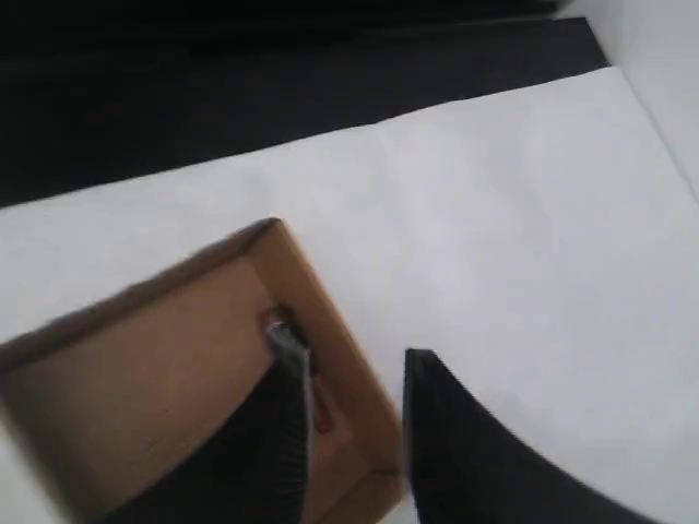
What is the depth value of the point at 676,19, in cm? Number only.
48.5
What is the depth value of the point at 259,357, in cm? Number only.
32.0
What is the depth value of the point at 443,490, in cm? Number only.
8.1
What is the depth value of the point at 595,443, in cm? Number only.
41.0
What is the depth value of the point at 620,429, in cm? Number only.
42.2
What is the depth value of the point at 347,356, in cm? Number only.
30.2
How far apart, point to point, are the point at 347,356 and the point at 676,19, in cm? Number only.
43.3
